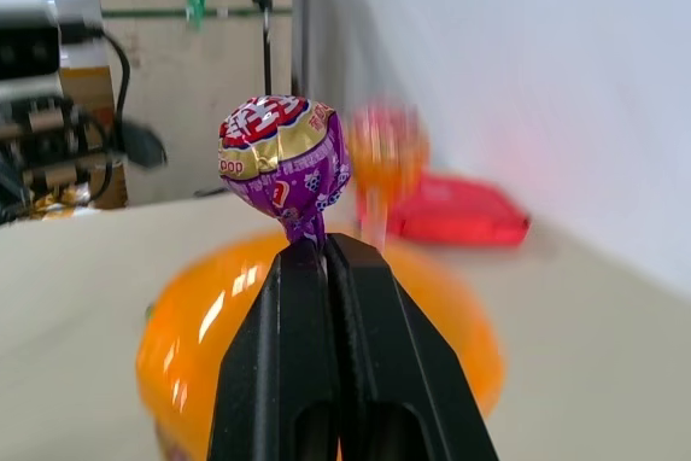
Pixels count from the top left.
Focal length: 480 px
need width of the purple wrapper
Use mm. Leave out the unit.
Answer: 29
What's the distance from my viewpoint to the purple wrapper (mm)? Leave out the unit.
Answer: 97
